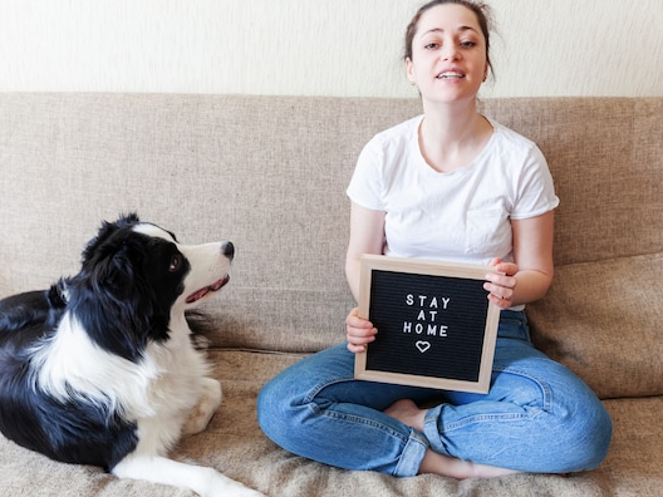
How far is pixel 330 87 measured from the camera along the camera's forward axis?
2.03 meters

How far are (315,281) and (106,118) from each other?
0.74 metres

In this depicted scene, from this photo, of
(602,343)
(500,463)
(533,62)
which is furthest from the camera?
(533,62)

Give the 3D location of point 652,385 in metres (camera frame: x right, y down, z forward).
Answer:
(0.82, 0.35, 1.68)

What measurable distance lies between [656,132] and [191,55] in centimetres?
136

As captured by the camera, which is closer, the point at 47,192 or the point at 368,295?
the point at 368,295

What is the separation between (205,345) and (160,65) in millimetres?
869

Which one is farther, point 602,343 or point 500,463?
point 602,343

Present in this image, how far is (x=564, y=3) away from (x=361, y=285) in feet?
3.62

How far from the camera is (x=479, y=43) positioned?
1.50 metres

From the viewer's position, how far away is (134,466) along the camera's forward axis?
4.73 ft

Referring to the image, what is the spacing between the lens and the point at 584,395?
4.58 ft

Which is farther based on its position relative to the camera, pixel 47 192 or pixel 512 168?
pixel 47 192

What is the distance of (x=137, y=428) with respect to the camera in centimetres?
147

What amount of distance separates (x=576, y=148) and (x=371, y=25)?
2.29 feet

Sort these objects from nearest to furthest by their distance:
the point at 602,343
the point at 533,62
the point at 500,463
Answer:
the point at 500,463, the point at 602,343, the point at 533,62

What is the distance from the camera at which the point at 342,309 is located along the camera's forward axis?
1845 millimetres

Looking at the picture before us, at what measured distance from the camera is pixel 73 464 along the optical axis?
147cm

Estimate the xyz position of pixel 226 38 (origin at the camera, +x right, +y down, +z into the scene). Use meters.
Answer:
(-0.32, -0.64, 1.98)

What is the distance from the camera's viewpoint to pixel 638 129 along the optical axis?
1.78 m

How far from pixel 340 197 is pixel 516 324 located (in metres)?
0.57

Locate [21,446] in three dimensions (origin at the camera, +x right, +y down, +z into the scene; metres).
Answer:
(-0.71, 0.45, 1.52)

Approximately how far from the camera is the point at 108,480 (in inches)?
56.5
